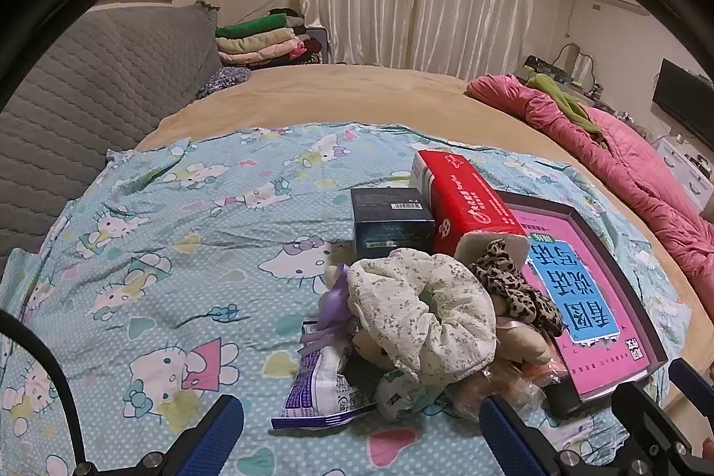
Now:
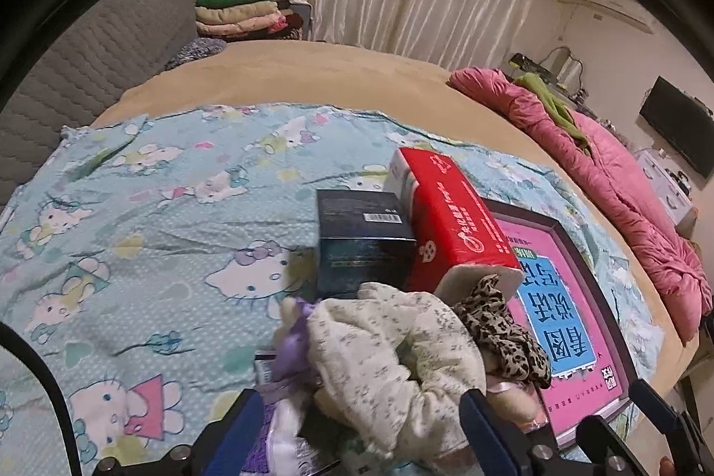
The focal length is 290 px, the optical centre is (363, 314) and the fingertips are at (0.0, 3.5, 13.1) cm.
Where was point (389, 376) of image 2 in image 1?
[411, 307]
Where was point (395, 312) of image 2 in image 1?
[415, 264]
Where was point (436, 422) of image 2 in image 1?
[451, 343]
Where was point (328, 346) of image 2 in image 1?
[362, 288]
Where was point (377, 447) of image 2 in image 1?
[402, 363]
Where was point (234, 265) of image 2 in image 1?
[284, 255]
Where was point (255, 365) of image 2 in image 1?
[303, 329]
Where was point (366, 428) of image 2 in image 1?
[393, 347]
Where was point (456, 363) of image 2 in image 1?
[468, 301]
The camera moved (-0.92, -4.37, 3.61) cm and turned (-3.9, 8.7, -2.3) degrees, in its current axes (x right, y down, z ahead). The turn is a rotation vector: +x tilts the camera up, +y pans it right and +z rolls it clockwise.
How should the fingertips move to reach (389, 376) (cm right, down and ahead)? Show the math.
Match in image 1: (411, 307)
Lens distortion: small
Without the rotation = (411, 307) rotated by (3.9, -8.7, 2.3) degrees = (367, 288)
Parallax in y = 288 - 376 = -88 px
Pixels from centre = 288 - 314 = -26 px
Depth = (focal length * move down - pixels from centre * move ahead) / parallax = (290 * (-4.37) - (-26) * 3.61) / (-88) = (-1267.3 - (-93.86)) / (-88) = -1173.44 / (-88) = 13.3 cm
Right of the camera = (x - centre x) * depth / focal length = (389 - 363) * 13.3 / 290 = 1.2 cm
Down from the camera = (y - centre y) * depth / focal length = (376 - 314) * 13.3 / 290 = 2.8 cm
Offset = (right, down, depth) - fingertips = (1.2, 2.8, 13.3) - (0.0, 3.5, 13.1) = (1.2, -0.7, 0.2) cm
Is that point where the fingertips would close? yes
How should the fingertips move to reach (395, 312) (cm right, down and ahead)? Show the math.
Match in image 1: (415, 264)
Lens distortion: small
Without the rotation = (415, 264) rotated by (3.9, -8.7, 2.3) degrees = (373, 246)
Parallax in y = 246 - 312 = -66 px
Pixels from centre = 246 - 314 = -68 px
Depth = (focal length * move down - pixels from centre * move ahead) / parallax = (290 * (-4.37) - (-68) * 3.61) / (-66) = (-1267.3 - (-245.48)) / (-66) = -1021.82 / (-66) = 15.5 cm
Right of the camera = (x - centre x) * depth / focal length = (395 - 363) * 15.5 / 290 = 1.7 cm
Down from the camera = (y - centre y) * depth / focal length = (312 - 314) * 15.5 / 290 = -0.1 cm
Offset = (right, down, depth) - fingertips = (1.7, -0.1, 15.5) - (0.0, 3.5, 13.1) = (1.7, -3.6, 2.4) cm
Is that point where the fingertips would close? no
